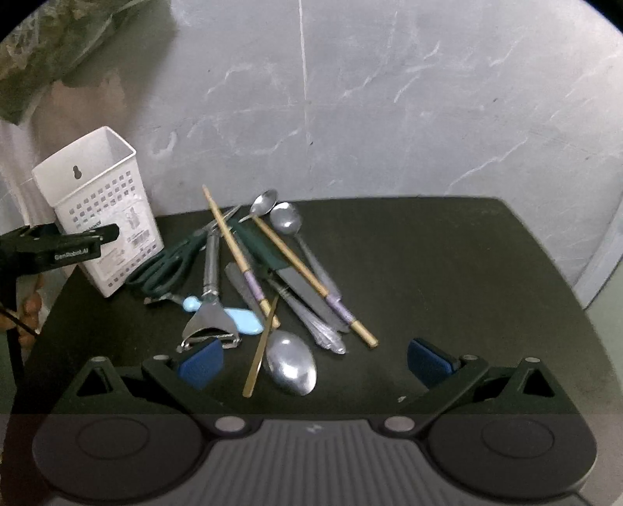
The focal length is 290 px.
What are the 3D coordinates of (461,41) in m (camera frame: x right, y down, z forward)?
(0.177, -0.275, 0.235)

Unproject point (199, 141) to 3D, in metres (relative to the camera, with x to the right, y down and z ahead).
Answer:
(-0.145, -0.159, 0.318)

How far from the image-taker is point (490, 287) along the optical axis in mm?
275

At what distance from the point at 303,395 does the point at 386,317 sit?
0.103m

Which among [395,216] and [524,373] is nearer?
[524,373]

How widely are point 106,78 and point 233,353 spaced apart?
0.367 metres

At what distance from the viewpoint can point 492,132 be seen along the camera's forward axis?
321mm

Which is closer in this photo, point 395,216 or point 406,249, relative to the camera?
point 406,249

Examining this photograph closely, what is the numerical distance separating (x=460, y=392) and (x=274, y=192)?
350 millimetres

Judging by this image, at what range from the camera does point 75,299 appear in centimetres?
26.7

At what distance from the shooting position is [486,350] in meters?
0.223

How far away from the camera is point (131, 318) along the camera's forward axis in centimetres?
25.1

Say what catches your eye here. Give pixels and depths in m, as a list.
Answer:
- peeler (209,310): 0.240 m
- holder (99,212): 0.233 m
- dark table (447,273): 0.291 m
- grey marbled wall (350,96): 0.294 m
- large spoon (289,361): 0.205 m

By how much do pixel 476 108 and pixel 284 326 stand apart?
0.362m

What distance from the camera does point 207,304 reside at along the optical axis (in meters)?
0.245

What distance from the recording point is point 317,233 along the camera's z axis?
1.107 feet

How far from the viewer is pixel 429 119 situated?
1.031ft
